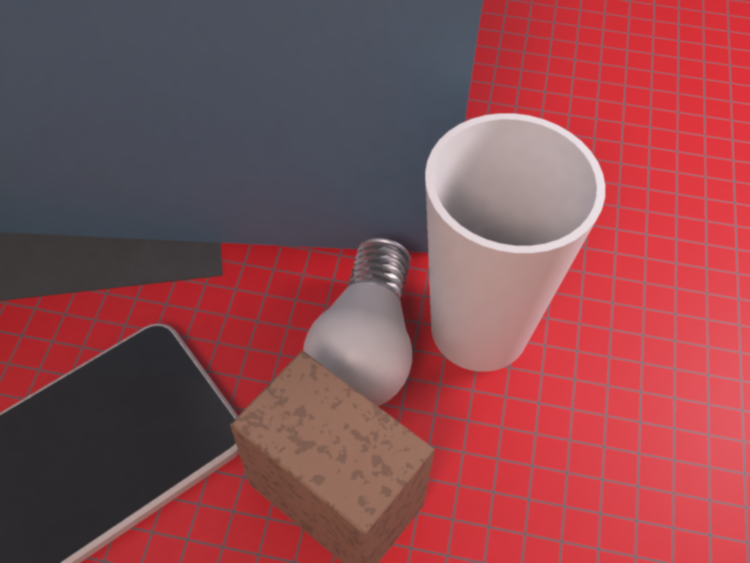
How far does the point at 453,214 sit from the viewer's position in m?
0.363

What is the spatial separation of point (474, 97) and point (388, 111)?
0.157 m

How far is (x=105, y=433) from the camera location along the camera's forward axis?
36.7 centimetres

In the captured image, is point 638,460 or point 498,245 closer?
point 498,245

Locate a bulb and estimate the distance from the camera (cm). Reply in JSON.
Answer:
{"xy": [368, 325], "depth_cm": 35.3}

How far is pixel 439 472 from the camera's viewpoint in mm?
368

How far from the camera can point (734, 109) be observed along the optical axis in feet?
1.600

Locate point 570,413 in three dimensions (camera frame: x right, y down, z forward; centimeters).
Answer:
(8.8, 5.9, 38.4)

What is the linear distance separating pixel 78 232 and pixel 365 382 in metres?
0.179

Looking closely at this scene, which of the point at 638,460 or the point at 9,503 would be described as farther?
the point at 638,460

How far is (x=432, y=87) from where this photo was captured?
33.5 cm

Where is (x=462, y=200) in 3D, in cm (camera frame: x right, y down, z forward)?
(3.7, -3.4, 36.1)

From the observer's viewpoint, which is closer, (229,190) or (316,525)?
(316,525)

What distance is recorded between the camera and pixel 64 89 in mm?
345

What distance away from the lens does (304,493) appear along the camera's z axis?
30.7 cm

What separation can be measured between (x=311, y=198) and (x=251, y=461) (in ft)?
0.424

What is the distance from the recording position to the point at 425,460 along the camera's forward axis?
0.997ft

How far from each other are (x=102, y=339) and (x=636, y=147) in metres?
0.299
